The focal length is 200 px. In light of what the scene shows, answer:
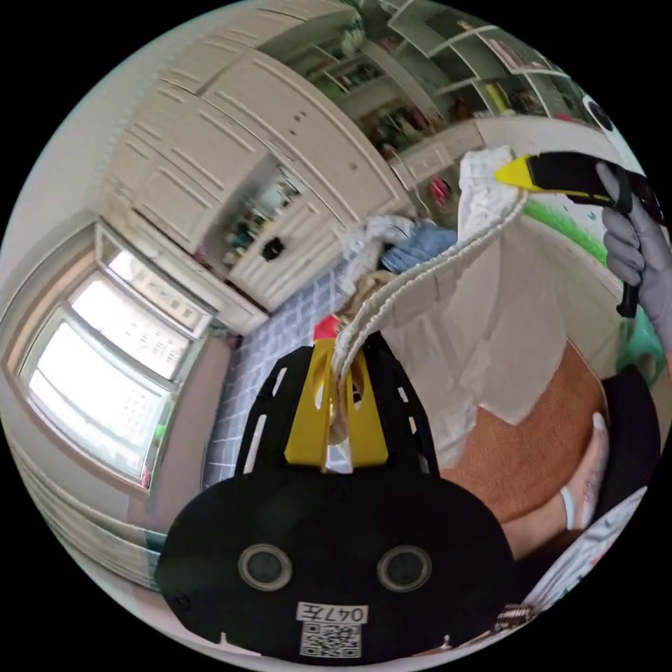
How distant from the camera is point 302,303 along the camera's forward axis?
2.375m

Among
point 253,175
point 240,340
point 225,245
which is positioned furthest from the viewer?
point 240,340

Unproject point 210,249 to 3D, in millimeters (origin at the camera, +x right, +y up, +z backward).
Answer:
(-1613, 1174, -2017)

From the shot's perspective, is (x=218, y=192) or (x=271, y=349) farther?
(x=271, y=349)

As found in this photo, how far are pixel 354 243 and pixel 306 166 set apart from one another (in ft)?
3.054

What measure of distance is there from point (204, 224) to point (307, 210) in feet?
3.839

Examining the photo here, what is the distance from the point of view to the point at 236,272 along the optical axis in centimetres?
220.1

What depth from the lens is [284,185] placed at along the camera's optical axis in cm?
163.9

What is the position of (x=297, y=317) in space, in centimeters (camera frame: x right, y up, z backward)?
(-48.9, 30.1, -230.6)

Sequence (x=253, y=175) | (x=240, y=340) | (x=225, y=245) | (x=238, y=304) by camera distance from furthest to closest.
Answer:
(x=240, y=340) → (x=238, y=304) → (x=225, y=245) → (x=253, y=175)

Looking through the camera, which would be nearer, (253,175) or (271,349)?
(253,175)

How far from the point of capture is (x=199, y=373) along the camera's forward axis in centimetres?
238.5

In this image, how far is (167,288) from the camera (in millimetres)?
2048

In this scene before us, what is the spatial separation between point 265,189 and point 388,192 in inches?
51.28

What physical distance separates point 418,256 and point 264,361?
2020mm

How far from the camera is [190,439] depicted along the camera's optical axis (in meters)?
1.834

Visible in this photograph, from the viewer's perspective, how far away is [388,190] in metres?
1.632

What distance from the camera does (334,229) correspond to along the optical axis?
1935 millimetres

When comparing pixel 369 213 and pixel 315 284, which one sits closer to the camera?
pixel 369 213

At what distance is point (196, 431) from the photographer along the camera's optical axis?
195.6cm

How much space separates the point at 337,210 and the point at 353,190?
26.6 centimetres

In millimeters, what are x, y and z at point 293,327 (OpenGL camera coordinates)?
(-518, 181, -2255)

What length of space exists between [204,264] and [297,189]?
1.458 m
